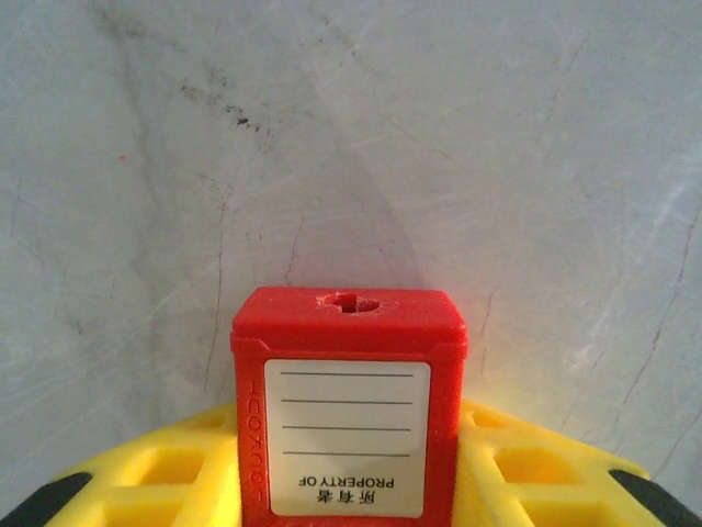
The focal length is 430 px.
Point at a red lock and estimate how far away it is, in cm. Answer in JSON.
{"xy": [349, 376], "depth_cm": 7.1}
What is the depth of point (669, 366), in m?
0.089
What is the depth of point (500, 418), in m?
0.080
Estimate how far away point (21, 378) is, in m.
0.100
